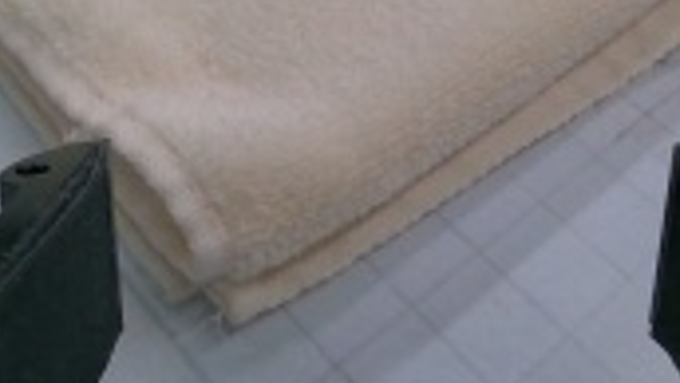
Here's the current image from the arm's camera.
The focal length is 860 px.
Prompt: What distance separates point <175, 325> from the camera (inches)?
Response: 6.4 inches

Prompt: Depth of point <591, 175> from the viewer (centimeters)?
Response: 19.3 centimeters

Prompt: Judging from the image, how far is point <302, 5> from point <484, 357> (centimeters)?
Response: 8.0 centimeters

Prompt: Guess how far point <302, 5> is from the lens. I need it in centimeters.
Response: 18.0 centimeters

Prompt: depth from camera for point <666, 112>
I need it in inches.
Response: 8.1 inches

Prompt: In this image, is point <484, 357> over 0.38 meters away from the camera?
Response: No

